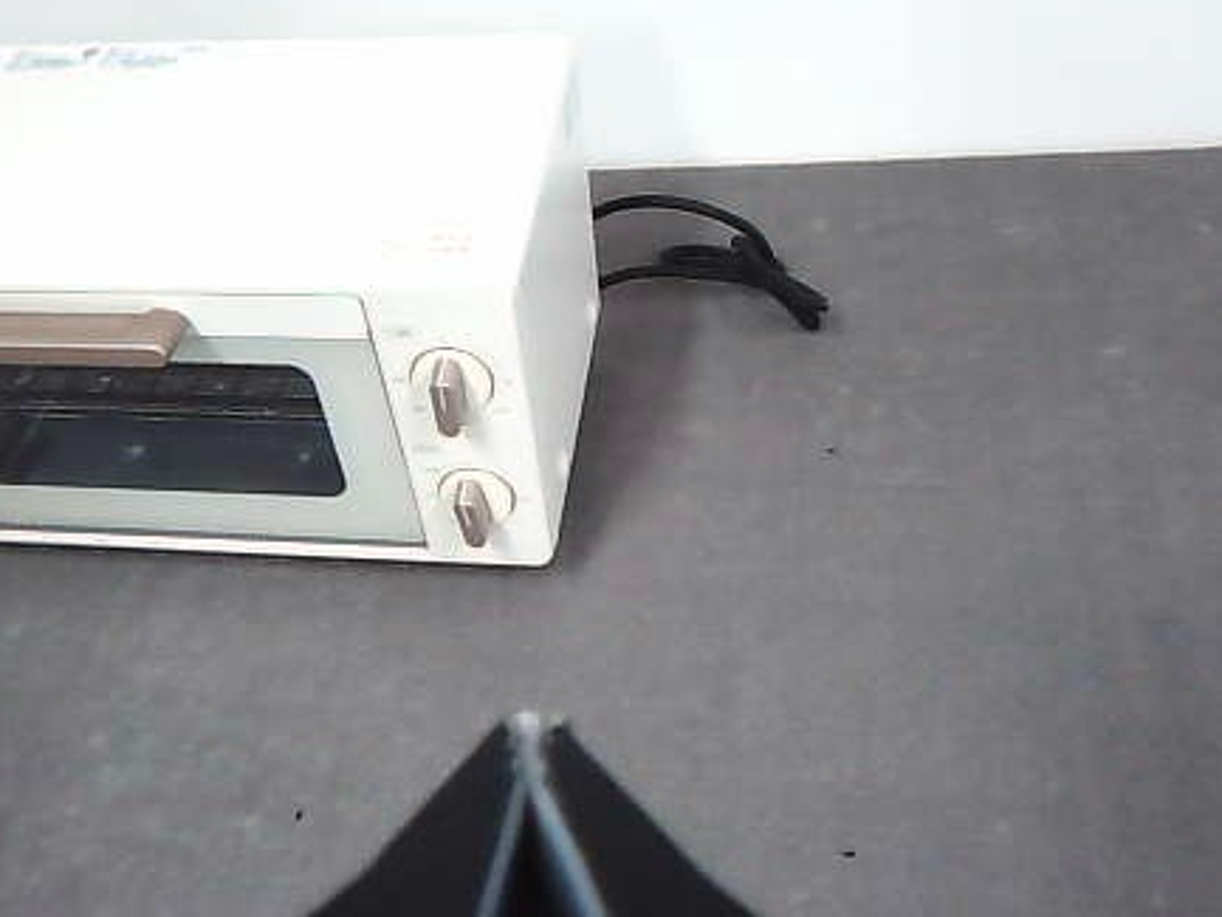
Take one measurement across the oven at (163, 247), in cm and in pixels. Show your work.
Real span ≈ 25.8 cm
Opposite edges: (163, 43), (163, 545)
Apparent span = 545 - 43 = 502 px
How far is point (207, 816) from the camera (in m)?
0.59
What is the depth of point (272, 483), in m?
0.63
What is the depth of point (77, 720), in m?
0.63
